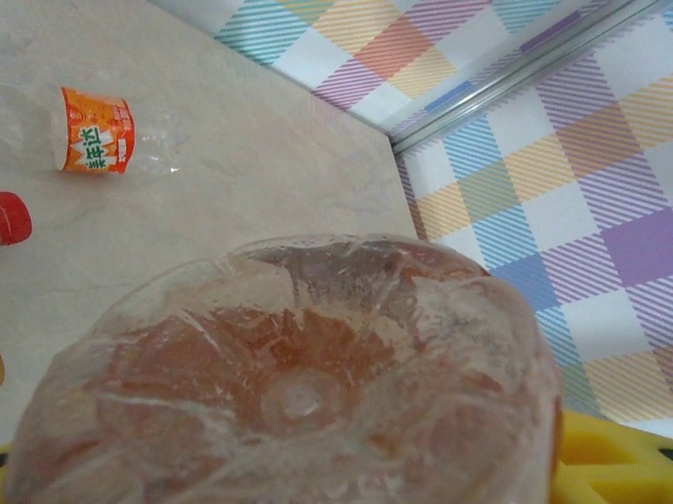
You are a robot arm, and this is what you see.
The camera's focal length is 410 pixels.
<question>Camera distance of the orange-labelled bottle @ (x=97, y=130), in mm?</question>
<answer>Around 273 mm</answer>
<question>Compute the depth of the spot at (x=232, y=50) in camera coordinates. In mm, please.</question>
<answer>Around 509 mm</answer>
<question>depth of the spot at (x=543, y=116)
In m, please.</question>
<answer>Around 0.675 m</answer>
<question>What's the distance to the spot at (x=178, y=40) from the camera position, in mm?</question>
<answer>Around 442 mm</answer>
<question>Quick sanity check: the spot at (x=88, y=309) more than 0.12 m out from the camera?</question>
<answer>Yes</answer>
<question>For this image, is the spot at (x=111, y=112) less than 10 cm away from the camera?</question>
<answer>No</answer>
